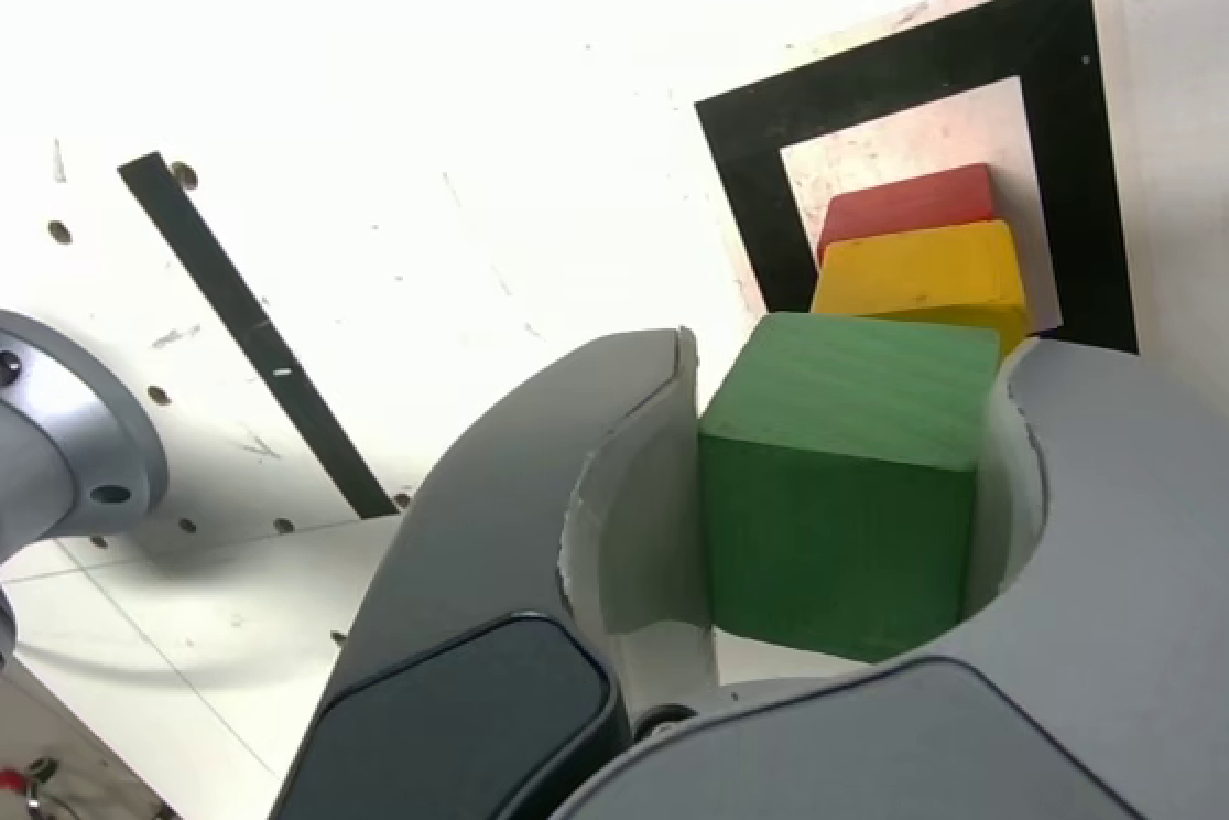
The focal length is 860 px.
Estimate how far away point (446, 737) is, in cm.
6.5
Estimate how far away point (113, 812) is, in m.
2.209
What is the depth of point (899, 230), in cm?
20.4
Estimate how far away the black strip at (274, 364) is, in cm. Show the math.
Actual span ≈ 14.9 cm
Endpoints: (136, 159), (376, 516)
Apparent span = √((376 − 136)² + (516 − 159)²) = 430 px
Depth = focal length × actual span ÷ apparent span = 860 × 14.9 ÷ 430 = 29.8 cm
